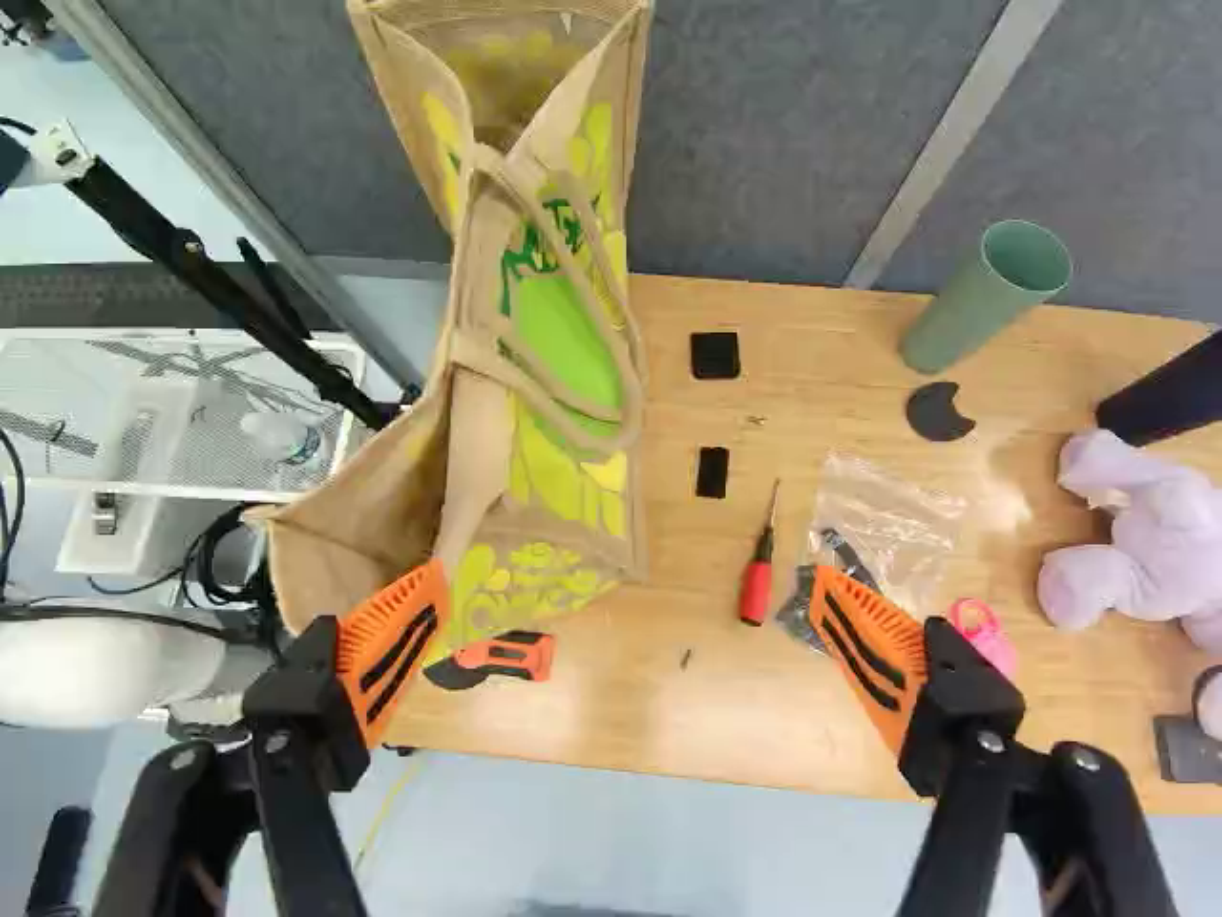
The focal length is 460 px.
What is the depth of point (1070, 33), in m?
0.359
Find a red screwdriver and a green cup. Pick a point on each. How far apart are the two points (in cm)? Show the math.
Red screwdriver: at (758, 579), depth ≈ 47.9 cm
Green cup: at (988, 295), depth ≈ 44.1 cm
Offset in the image plane ≈ 35.7 cm
Depth offset = 47.9 − 44.1 = 3.8 cm
Straight-line distance = √(offset in the image plane² + depth offset²) = √(35.7² + 3.8²) = 35.9 cm
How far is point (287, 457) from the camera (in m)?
0.601
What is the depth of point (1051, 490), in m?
0.529
